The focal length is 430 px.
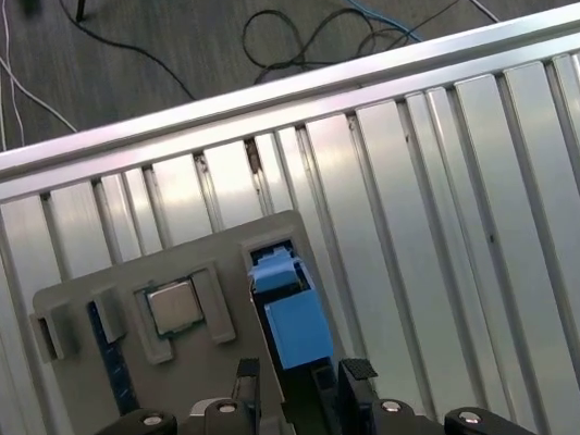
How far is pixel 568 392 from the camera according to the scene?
0.336m

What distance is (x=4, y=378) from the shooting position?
315 millimetres

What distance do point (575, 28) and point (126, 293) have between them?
0.397 meters

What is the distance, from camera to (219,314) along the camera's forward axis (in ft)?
1.007

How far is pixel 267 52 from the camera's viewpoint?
1178 mm

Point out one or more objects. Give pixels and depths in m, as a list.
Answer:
- small square silver chip (173, 306): 0.304 m
- slatted metal table (451, 219): 0.335 m
- floor (287, 24): 1.181 m

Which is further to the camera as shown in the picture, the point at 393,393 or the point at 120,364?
the point at 393,393

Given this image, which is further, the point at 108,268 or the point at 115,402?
the point at 108,268

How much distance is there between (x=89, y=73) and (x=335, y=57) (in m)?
0.677

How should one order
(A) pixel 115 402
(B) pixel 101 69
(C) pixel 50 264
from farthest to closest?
(B) pixel 101 69 → (C) pixel 50 264 → (A) pixel 115 402

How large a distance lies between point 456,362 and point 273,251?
16.7 cm

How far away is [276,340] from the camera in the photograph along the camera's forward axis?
16.5 cm

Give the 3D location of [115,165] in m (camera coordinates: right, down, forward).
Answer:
(-0.132, -0.039, 0.322)

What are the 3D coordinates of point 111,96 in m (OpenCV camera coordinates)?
(-0.489, -0.332, 1.156)

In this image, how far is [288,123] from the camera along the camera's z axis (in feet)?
1.078

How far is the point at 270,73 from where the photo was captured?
1178 millimetres

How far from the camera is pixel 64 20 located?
3.768 feet
